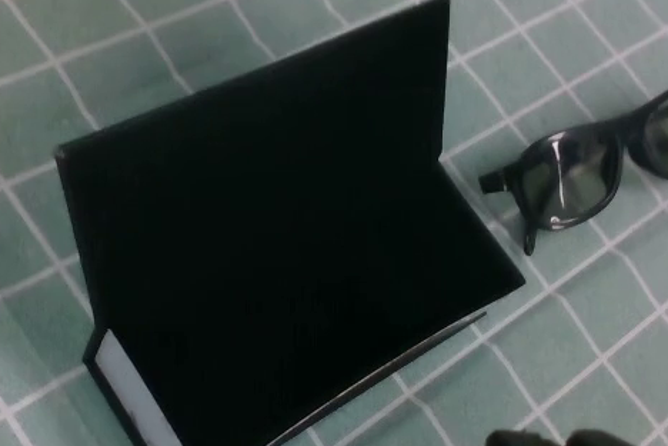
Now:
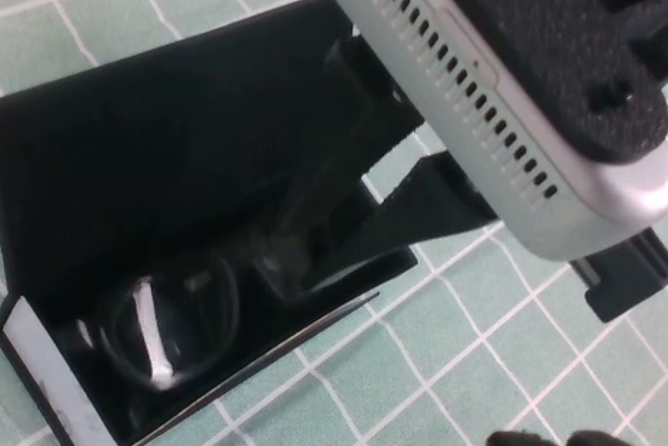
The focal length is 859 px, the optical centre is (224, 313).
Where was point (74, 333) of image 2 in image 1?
[159, 365]
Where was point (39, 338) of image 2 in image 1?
[125, 370]
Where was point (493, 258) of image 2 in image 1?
[614, 271]
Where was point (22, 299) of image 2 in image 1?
[109, 332]
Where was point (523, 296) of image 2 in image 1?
[648, 313]
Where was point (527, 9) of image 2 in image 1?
moved
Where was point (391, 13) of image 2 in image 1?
moved
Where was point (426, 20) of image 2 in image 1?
moved
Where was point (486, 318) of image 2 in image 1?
[606, 337]
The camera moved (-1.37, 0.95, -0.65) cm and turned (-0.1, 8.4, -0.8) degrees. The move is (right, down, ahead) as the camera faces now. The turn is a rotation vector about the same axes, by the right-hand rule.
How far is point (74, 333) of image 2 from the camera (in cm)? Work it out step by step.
Same point in image 1: (159, 365)
Lens distortion: small
Corrected for the turn = (159, 365) rotated by (0.1, -8.4, 0.8) degrees = (29, 363)
Disparity in x = 29 - 74 = -45 px
Pixels from centre = 29 - 224 = -195 px
Depth = (focal length × move right - pixels from centre × move ahead) / disparity = (859 × (-1.37) - (-195) × (-0.65)) / (-45) = (-1176.83 - 126.75) / (-45) = -1303.58 / (-45) = 29.0 cm
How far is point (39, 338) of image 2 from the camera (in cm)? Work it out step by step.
Same point in image 1: (125, 370)
Lens distortion: small
Corrected for the turn = (125, 370) rotated by (0.1, -8.4, 0.8) degrees = (-7, 368)
Disparity in x = -7 - 39 = -46 px
Pixels from centre = -7 - 224 = -231 px
Depth = (focal length × move right - pixels from centre × move ahead) / disparity = (859 × (-1.37) - (-231) × (-0.65)) / (-46) = (-1176.83 - 150.15) / (-46) = -1326.98 / (-46) = 28.8 cm
